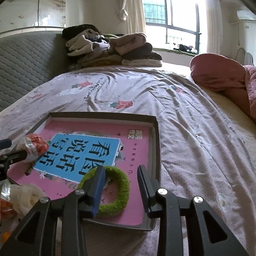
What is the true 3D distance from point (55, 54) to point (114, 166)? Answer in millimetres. It comes to 1312 millimetres.
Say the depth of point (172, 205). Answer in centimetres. About 6.0 centimetres from the camera.
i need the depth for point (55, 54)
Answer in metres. 0.904 metres from the camera.
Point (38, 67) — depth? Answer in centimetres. Estimated at 74.0 centimetres.
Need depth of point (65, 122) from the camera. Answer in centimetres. It's 30.3 centimetres away.
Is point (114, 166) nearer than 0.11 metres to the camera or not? no
